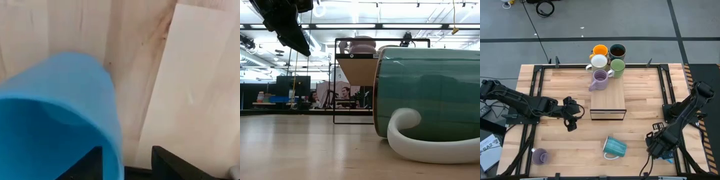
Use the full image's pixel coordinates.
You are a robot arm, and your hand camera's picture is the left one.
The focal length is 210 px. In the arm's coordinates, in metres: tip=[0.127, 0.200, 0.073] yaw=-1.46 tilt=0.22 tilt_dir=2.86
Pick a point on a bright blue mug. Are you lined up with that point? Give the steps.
Bright blue mug: at (47, 129)
Where the gripper would land: (130, 85)
Gap right in the picture ~ -0.068 m
Gap up in the picture ~ -0.031 m
Picture right, in the arm's axes = (cos(yaw), sin(yaw)) = (cos(-1.46), sin(-1.46)) = (0.111, -0.994)
Picture up, in the arm's axes = (-sin(yaw), cos(yaw)) = (0.994, 0.111)
Move = gap right * picture right + gap up * picture up = -0.068 * (0.111, -0.994) + (-0.031) * (0.994, 0.111) = (-0.038, 0.064) m
New position = tip + move = (0.127, 0.200) + (-0.038, 0.064) = (0.089, 0.264) m
Distance to move = sqrt((-0.038)**2 + 0.064**2) = 0.074 m
Lined up (within 0.02 m)? 0.074 >= 0.02, so no
